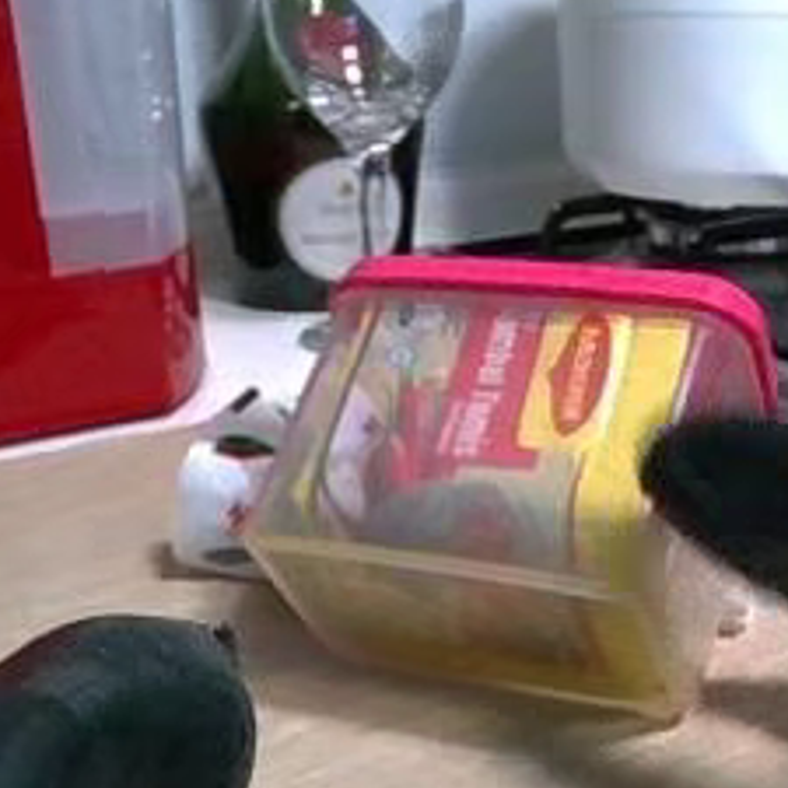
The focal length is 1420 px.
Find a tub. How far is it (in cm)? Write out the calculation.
Pixel: (502, 485)
Opposite edges: (464, 683), (566, 264)
Apparent span = √((566 - 464)² + (683 - 264)²) = 431 px
Actual span ≈ 8.4 cm
Distance from the camera = focal length · actual span / apparent span = 1420 · 8.4 / 431 = 27.7 cm
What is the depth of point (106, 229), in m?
0.455
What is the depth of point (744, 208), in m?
0.619
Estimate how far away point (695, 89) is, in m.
0.587
